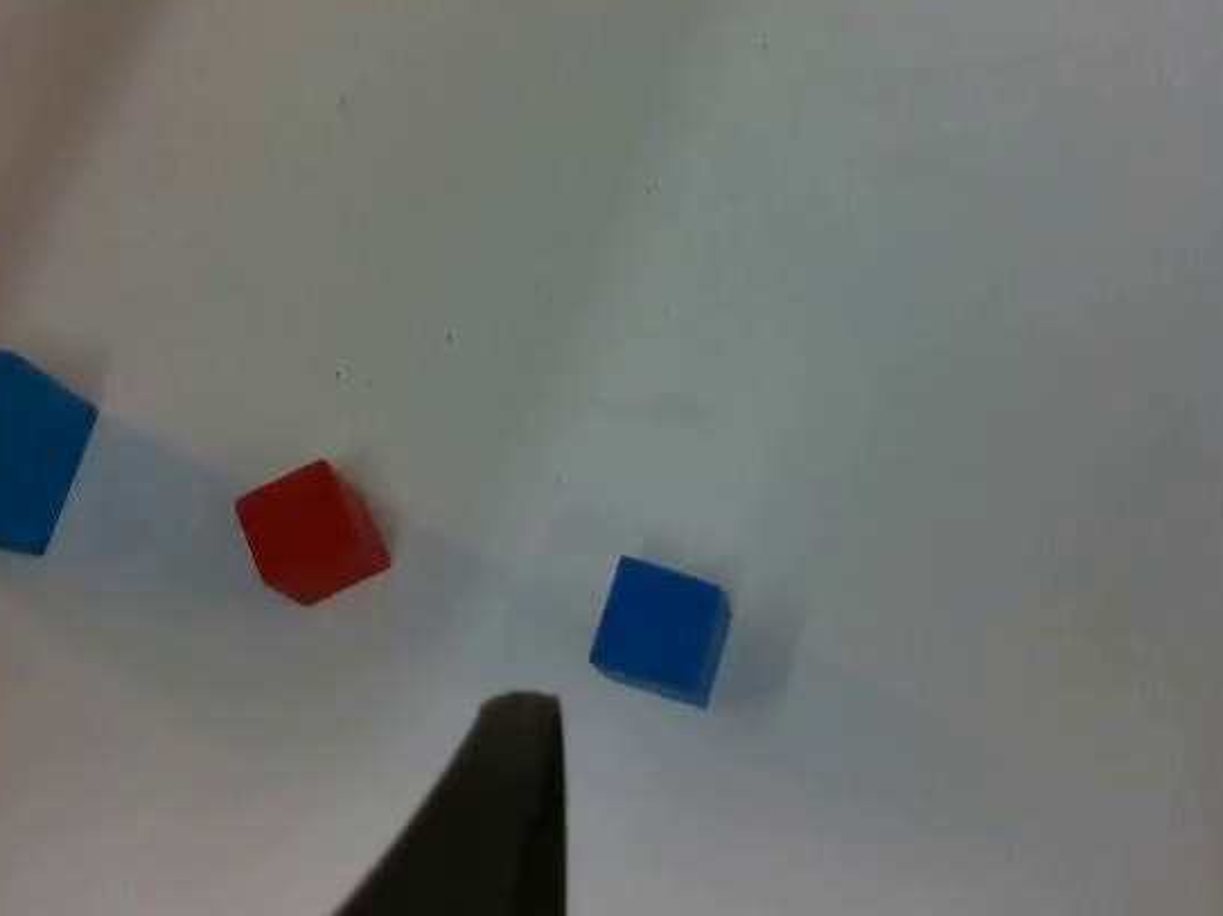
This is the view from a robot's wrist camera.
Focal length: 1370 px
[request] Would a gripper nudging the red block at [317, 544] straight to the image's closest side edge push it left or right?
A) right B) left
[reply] B
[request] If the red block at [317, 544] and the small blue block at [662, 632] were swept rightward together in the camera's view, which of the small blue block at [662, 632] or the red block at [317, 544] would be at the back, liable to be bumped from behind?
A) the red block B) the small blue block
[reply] A
